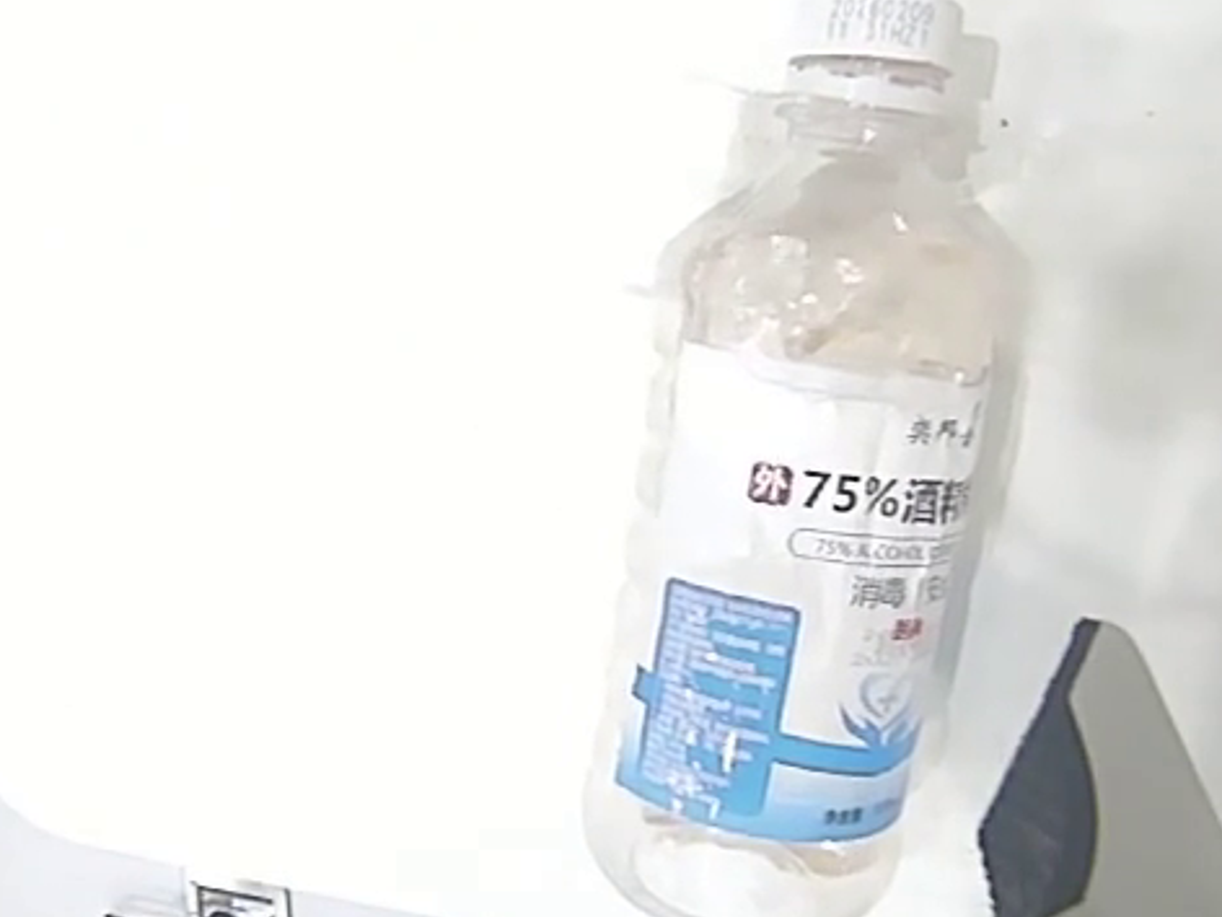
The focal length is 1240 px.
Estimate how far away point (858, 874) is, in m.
0.24
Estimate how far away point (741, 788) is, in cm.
23.4
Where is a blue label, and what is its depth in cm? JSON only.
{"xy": [715, 755], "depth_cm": 23.4}
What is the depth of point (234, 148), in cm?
31.2
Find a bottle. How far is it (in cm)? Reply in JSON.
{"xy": [842, 306], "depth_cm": 21.2}
